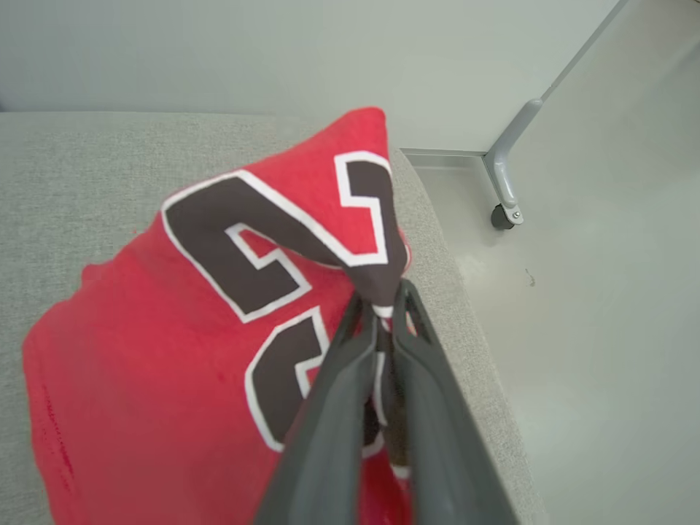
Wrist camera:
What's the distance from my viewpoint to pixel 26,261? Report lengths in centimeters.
roughly 23 cm

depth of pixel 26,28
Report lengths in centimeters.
roughly 44 cm

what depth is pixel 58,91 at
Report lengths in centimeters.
roughly 53 cm

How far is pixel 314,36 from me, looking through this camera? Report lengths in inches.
roughly 21 in

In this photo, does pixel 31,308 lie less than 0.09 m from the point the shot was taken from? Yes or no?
no

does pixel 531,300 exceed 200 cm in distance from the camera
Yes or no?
no

